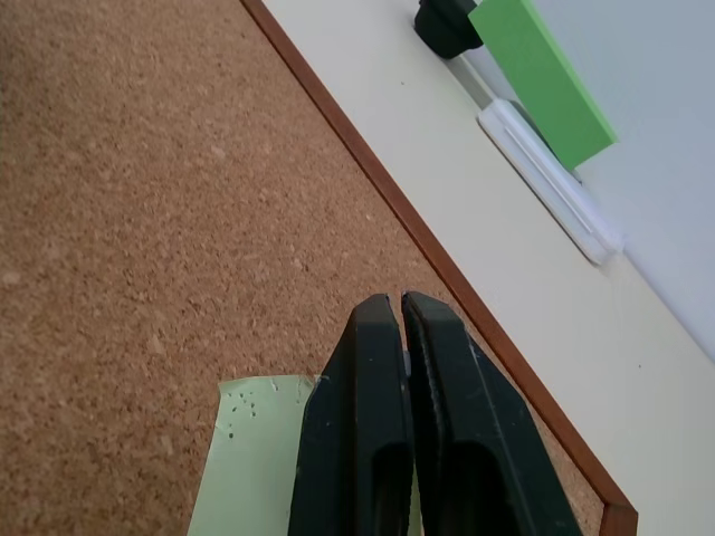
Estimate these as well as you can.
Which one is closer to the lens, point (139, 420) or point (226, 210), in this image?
Point (139, 420)
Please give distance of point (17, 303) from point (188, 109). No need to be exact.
4 inches
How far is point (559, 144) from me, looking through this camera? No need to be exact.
17 inches
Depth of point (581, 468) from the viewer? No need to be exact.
8 inches
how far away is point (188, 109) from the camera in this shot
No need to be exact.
7 inches
